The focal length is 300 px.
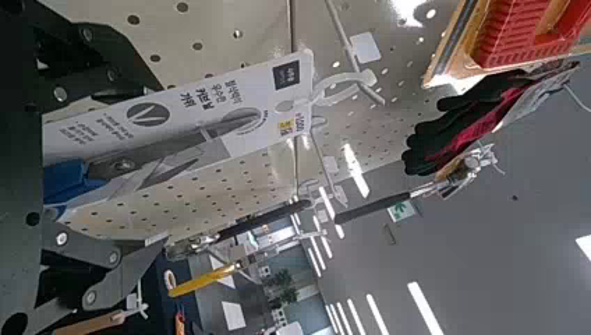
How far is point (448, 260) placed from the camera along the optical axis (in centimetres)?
247.2

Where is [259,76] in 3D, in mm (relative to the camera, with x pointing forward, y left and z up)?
(131, 16, 41)

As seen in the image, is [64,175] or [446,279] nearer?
[64,175]

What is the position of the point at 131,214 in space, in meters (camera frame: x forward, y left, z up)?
(0.370, 0.204, -0.053)

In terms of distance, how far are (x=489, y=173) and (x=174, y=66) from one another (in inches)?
81.73

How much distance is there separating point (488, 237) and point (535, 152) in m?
0.707

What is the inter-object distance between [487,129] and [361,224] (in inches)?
149.70

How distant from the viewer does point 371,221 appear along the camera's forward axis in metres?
3.769

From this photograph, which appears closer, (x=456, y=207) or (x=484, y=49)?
(x=484, y=49)

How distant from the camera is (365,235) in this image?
157.91 inches

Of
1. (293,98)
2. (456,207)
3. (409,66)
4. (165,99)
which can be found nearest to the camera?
(165,99)

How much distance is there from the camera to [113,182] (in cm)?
16.1

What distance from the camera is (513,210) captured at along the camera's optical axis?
1746mm

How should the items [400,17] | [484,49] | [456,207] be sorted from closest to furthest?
1. [484,49]
2. [400,17]
3. [456,207]

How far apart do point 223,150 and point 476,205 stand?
2.249 metres

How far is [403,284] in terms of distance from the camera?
11.015 ft

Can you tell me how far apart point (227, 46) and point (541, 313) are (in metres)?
2.290

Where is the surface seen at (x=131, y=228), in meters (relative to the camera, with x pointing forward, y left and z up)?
(0.402, 0.222, -0.076)

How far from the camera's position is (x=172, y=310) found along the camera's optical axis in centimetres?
151.0

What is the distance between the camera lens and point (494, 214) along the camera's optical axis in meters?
1.898

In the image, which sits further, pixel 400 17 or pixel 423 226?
pixel 423 226

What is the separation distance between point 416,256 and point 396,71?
3.001 m

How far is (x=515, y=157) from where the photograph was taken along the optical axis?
1655 mm
